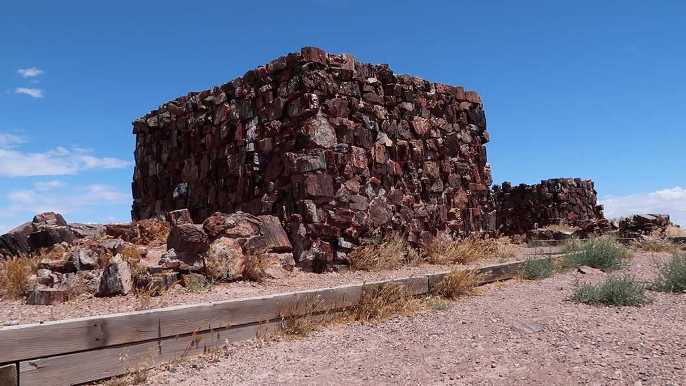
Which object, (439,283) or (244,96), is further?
(244,96)

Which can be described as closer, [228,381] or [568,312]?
[228,381]

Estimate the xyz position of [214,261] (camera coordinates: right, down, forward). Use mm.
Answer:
(-1594, 841, 6281)

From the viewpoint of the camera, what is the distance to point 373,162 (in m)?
8.63

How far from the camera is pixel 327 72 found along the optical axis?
8328mm

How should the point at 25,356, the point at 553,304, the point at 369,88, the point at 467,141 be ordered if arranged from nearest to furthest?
1. the point at 25,356
2. the point at 553,304
3. the point at 369,88
4. the point at 467,141

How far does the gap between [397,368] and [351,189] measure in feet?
14.5

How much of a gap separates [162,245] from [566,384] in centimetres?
639

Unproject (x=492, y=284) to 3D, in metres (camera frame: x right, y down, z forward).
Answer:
(2.22, 1.35, 7.54)

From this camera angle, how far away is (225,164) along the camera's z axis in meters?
9.19

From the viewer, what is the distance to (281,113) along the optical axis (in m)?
8.29

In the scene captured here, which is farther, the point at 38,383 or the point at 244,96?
the point at 244,96

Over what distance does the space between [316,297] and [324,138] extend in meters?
3.38

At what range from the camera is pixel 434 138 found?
9.98 metres

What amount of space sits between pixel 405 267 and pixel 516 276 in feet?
5.74

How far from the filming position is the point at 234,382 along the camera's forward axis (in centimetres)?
372

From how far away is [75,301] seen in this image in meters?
5.16

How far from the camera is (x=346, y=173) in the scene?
810cm

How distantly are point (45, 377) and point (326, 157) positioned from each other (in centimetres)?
517

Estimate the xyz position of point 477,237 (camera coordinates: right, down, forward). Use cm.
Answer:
(277, 91, 1050)

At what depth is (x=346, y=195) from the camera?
8.04m

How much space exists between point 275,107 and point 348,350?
4956 millimetres

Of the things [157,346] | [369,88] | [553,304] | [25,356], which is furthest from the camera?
[369,88]
